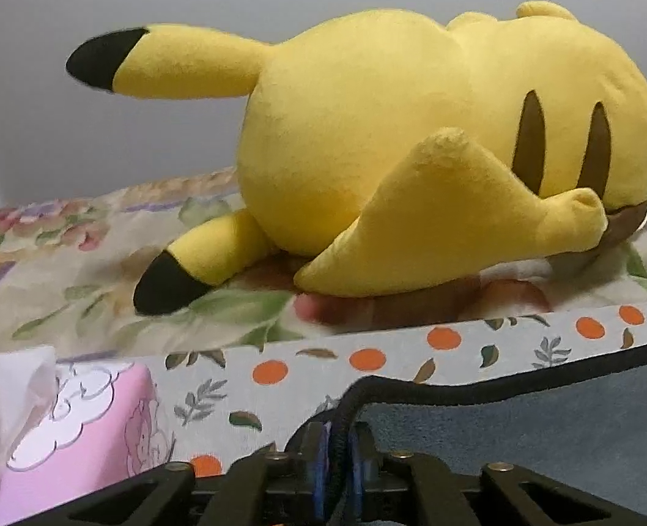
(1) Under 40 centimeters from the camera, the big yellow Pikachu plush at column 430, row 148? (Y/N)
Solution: Y
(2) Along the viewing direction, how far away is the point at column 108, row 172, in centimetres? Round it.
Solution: 138 centimeters
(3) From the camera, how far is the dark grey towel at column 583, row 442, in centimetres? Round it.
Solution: 17 centimeters
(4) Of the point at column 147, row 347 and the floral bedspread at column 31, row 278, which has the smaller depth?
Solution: The point at column 147, row 347
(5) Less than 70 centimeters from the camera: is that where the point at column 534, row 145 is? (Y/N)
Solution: Y
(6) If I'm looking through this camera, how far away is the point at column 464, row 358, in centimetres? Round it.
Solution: 25 centimeters
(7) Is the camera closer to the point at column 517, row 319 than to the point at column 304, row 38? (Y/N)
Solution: Y
